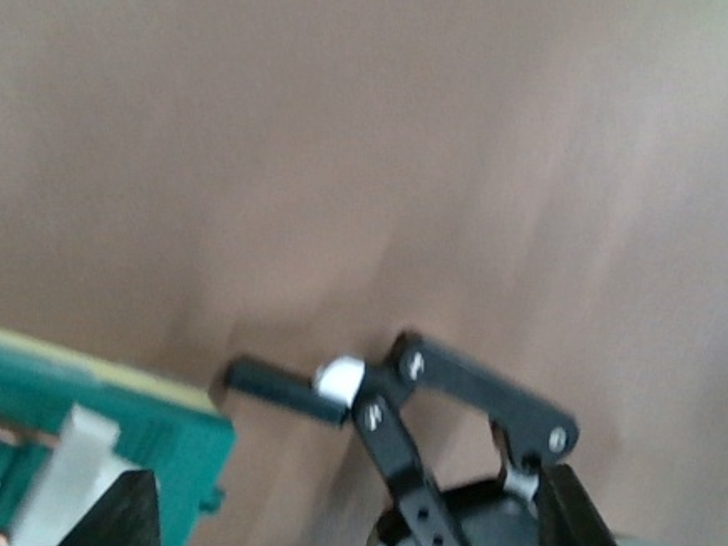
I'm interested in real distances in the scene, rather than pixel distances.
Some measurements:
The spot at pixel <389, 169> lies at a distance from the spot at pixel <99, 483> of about 12.7 cm.
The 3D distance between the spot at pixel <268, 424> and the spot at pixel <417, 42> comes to 13.7 cm.
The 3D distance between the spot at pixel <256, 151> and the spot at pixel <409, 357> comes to 7.6 cm.
